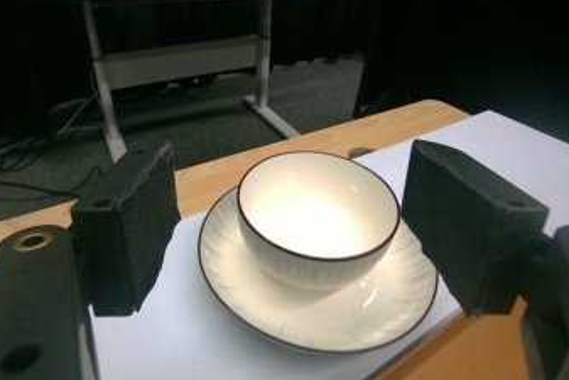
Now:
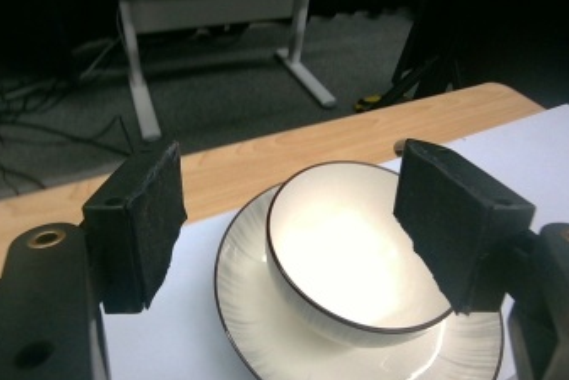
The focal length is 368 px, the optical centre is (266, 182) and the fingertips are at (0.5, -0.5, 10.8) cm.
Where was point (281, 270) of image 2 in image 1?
[261, 235]
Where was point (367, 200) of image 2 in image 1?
[323, 180]
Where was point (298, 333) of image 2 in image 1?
[275, 294]
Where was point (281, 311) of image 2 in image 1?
[258, 278]
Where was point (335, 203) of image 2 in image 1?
[297, 185]
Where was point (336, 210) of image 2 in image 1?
[299, 193]
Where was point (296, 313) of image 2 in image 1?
[274, 271]
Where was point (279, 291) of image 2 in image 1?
[258, 257]
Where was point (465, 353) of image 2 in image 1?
[404, 290]
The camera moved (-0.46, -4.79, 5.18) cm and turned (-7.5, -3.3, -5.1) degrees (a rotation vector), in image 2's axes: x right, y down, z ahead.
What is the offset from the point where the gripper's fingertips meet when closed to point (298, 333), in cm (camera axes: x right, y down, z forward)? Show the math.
Match in image 1: (275, 294)
Lens distortion: small
With the camera's turn undone = (275, 294) rotated by (7.5, 3.3, 5.1) degrees = (288, 245)
Parallax in y = 245 - 333 = -88 px
Pixels from centre = 245 - 182 = 63 px
Depth = (focal length * move down - pixels from centre * move ahead) / parallax = (368 * (-4.79) - 63 * 5.18) / (-88) = (-1762.72 - 326.34) / (-88) = -2089.06 / (-88) = 23.7 cm
Right of the camera = (x - centre x) * depth / focal length = (298 - 266) * 23.7 / 368 = 2.1 cm
Down from the camera = (y - centre y) * depth / focal length = (333 - 182) * 23.7 / 368 = 9.7 cm
Offset = (right, down, depth) - fingertips = (2.1, 9.7, 23.7) - (0.5, -0.5, 10.8) = (1.6, 10.2, 12.9) cm
Would closing now pinch that exact spot? no
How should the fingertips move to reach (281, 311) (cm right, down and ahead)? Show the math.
Match in image 1: (258, 278)
Lens distortion: small
With the camera's turn undone = (258, 278) rotated by (7.5, 3.3, 5.1) degrees = (273, 228)
Parallax in y = 228 - 311 = -83 px
Pixels from centre = 228 - 182 = 46 px
Depth = (focal length * move down - pixels from centre * move ahead) / parallax = (368 * (-4.79) - 46 * 5.18) / (-83) = (-1762.72 - 238.28) / (-83) = -2001 / (-83) = 24.1 cm
Right of the camera = (x - centre x) * depth / focal length = (281 - 266) * 24.1 / 368 = 1.0 cm
Down from the camera = (y - centre y) * depth / focal length = (311 - 182) * 24.1 / 368 = 8.4 cm
Offset = (right, down, depth) - fingertips = (1.0, 8.4, 24.1) - (0.5, -0.5, 10.8) = (0.5, 8.9, 13.3) cm
Would closing now pinch that exact spot? no
